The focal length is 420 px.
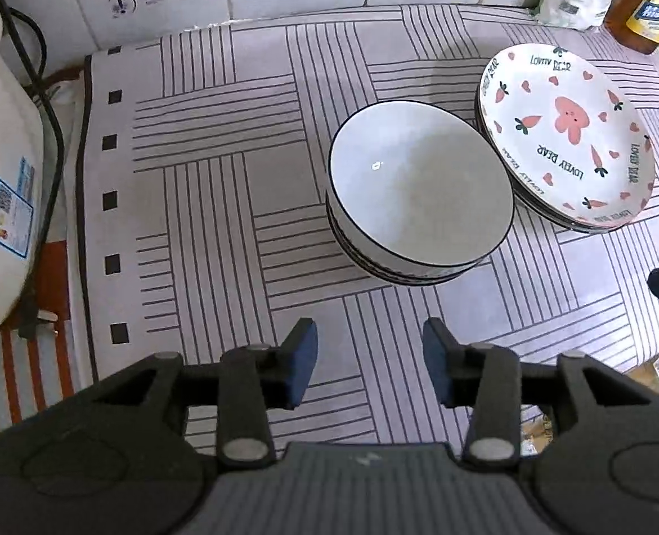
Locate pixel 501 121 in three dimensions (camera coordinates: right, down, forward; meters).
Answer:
(0.150, -0.128, 0.333)

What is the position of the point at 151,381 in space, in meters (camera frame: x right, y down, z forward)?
(-0.042, 0.027, 0.089)

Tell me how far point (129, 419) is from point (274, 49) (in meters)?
0.383

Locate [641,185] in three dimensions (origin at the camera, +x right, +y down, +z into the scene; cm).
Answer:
(28.9, -7.1, 30.8)

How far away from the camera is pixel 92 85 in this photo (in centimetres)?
34.3

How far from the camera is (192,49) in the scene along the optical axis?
1.180 feet

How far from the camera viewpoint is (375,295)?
0.316 metres

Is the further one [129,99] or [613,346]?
[129,99]

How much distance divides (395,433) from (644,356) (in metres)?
0.250

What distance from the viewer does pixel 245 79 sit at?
35.8cm

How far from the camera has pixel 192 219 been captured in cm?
32.4

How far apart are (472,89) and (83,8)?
1.312ft

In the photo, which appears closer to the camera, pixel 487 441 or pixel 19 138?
pixel 487 441

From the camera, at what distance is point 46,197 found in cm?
31.8

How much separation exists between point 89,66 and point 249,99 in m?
0.179

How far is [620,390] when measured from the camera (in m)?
0.071

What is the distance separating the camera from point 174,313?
0.305m

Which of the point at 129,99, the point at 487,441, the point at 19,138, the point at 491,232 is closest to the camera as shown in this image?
the point at 487,441

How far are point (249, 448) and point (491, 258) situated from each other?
0.306m

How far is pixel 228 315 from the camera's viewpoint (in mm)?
307

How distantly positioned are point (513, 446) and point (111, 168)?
364 mm

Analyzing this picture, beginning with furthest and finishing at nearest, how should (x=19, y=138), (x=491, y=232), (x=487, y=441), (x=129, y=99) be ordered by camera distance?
(x=129, y=99) → (x=19, y=138) → (x=491, y=232) → (x=487, y=441)

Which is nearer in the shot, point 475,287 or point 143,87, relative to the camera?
point 475,287
